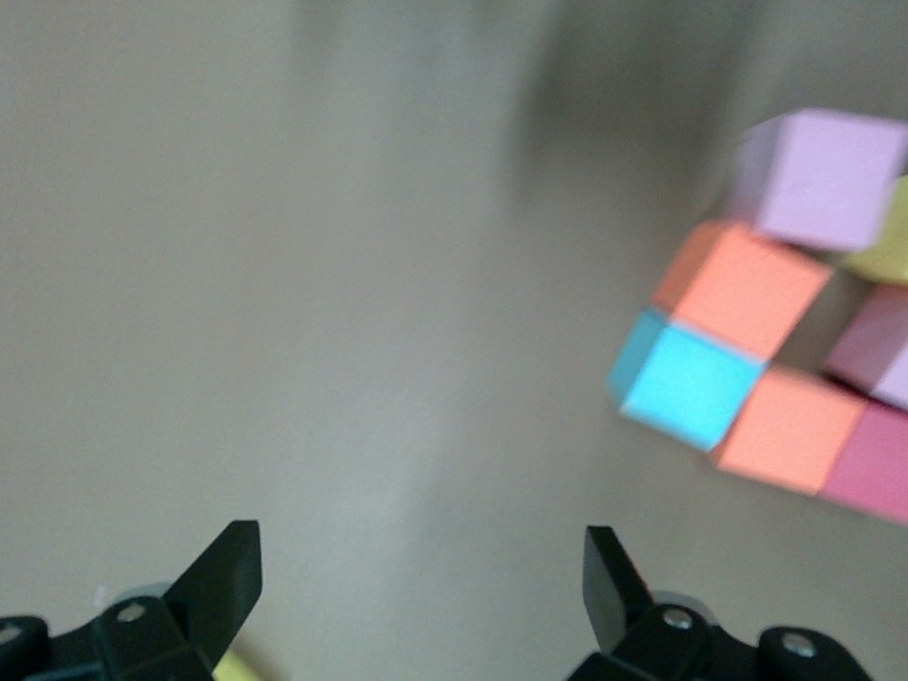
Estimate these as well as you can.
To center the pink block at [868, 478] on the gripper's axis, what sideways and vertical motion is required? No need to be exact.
To line the gripper up with the pink block at [868, 478] in its own frame, it should move 25 centimeters to the right and 3 centimeters down.
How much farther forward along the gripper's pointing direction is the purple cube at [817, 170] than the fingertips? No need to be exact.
Around 13 centimeters forward.
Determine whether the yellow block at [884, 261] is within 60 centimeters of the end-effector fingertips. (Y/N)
Y
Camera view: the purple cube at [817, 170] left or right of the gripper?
Right for the purple cube at [817, 170].
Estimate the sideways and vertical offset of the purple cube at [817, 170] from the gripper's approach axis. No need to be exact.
Move the gripper 20 centimeters to the right and 14 centimeters up.
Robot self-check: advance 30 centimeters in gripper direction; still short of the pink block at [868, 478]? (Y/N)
N
